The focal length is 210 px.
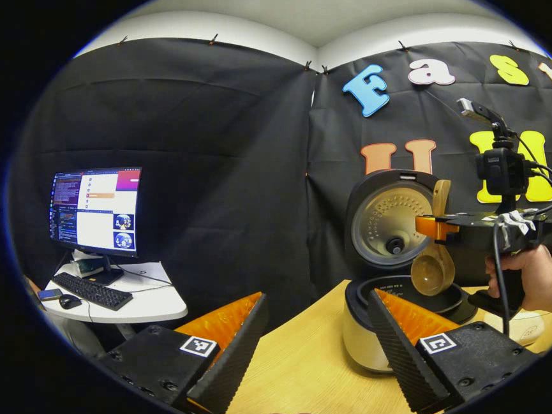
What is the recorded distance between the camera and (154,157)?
0.659 metres

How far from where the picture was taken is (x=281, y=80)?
898 millimetres

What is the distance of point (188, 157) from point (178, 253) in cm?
41.7

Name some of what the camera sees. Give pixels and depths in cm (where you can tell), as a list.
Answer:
- wooden spoon (432, 273)
- small white table (149, 303)
- white container (526, 326)
- rice cooker (358, 339): 22.2 cm
- monitor (95, 208)

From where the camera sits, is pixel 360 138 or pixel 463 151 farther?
pixel 360 138

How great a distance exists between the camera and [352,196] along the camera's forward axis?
339mm

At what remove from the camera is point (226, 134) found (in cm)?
79.3

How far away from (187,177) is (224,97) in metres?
0.423

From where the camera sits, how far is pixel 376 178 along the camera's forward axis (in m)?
0.313

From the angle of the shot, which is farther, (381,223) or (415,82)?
(415,82)

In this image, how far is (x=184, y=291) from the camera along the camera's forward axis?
71.4 cm

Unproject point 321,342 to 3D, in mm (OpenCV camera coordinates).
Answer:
(74, 319, 323)

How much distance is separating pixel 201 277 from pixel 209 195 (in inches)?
14.67

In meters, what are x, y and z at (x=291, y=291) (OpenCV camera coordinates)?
(0.056, 0.456, 0.885)

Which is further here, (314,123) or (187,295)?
(314,123)

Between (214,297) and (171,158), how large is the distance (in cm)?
65.0

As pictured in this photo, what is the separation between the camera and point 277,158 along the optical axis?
0.906 m

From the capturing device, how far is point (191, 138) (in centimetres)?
72.3
